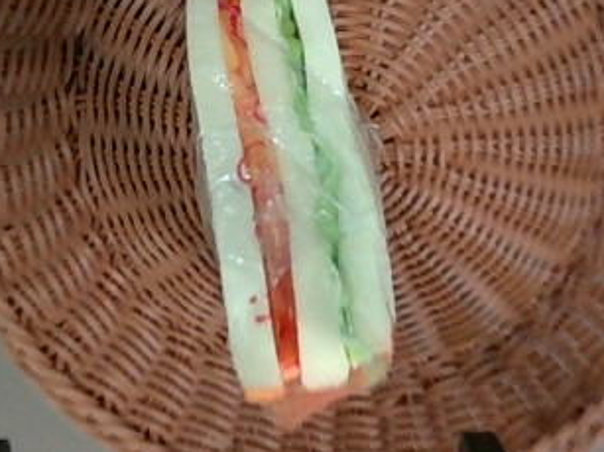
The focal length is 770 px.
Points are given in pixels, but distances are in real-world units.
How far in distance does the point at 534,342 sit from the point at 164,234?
0.16m

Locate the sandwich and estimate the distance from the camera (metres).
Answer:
(288, 201), 0.228 metres

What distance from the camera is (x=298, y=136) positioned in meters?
0.24

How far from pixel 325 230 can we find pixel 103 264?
5.54 inches

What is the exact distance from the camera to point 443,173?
0.984 ft

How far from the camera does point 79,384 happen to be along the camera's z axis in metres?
0.31

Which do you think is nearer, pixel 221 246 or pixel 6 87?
pixel 221 246

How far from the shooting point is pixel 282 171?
0.763 feet

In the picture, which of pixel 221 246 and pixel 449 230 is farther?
pixel 449 230

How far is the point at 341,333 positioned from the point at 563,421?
0.13 metres

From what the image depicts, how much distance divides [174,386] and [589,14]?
225 millimetres

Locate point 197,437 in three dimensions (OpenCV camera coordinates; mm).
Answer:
(-43, 87, 322)

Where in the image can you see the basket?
(573, 65)

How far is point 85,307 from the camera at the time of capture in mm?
322

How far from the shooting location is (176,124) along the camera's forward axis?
306 millimetres

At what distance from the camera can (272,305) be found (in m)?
0.22

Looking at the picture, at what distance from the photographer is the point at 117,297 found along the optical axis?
13.07 inches

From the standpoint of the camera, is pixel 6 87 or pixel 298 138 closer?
pixel 298 138

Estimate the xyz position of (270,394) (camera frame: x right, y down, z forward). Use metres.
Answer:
(-0.008, 0.045, 0.209)
